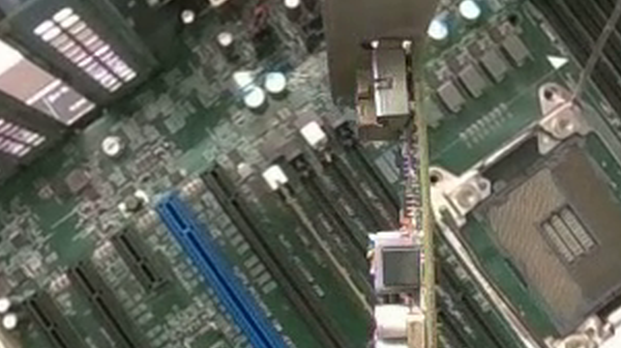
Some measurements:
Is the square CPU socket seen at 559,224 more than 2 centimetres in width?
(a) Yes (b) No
a

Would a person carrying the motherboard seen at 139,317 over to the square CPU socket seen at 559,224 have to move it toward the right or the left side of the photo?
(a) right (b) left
a

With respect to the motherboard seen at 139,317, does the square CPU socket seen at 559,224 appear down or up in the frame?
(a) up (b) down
a

